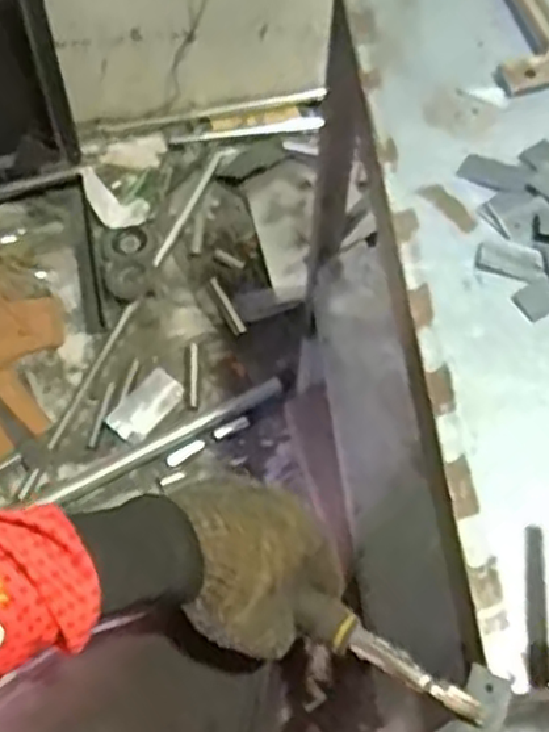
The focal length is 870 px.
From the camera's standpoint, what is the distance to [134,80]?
127.6cm

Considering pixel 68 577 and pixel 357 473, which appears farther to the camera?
pixel 357 473

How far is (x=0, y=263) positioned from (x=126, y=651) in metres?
0.82

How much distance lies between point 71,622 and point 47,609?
0.01 m

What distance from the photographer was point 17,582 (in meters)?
0.39

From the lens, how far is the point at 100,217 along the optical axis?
4.118ft

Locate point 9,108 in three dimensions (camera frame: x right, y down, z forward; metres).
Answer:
(-0.360, -0.349, 1.181)

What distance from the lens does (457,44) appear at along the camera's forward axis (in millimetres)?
715

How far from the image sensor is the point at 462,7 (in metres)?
0.73

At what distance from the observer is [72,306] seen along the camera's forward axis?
1208mm

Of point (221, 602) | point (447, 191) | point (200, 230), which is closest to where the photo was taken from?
point (221, 602)

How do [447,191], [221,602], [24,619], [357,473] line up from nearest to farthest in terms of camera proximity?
[24,619]
[221,602]
[447,191]
[357,473]

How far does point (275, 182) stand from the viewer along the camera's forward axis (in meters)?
1.29

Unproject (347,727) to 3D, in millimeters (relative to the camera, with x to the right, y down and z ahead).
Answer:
(81, 404, 965)

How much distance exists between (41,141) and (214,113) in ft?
0.91

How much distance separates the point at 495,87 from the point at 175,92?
71.5cm

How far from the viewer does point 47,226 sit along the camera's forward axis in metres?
1.24

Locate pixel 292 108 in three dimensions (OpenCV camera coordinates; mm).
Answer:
(26, -392, 1353)

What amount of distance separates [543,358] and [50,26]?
88.5cm

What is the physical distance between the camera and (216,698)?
522 mm

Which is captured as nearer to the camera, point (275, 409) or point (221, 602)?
point (221, 602)

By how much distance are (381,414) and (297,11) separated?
23.54 inches

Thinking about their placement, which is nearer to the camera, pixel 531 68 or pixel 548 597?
pixel 548 597
